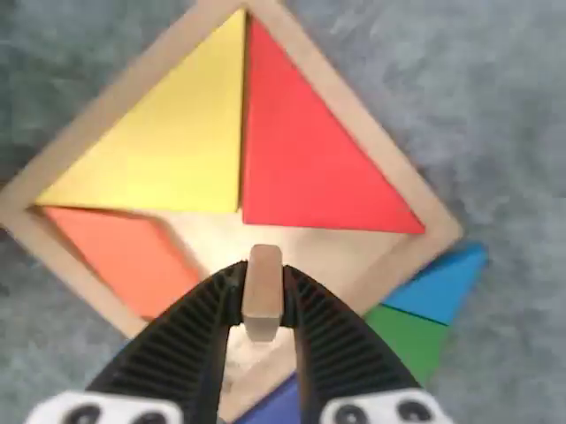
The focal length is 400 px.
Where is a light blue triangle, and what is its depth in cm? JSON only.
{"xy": [433, 296], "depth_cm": 16.1}
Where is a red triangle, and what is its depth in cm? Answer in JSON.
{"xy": [309, 177], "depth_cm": 14.2}
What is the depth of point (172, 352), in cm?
8.8
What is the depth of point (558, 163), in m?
0.160
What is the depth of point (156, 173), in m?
0.138
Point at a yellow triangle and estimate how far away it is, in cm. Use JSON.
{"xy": [170, 156], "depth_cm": 13.7}
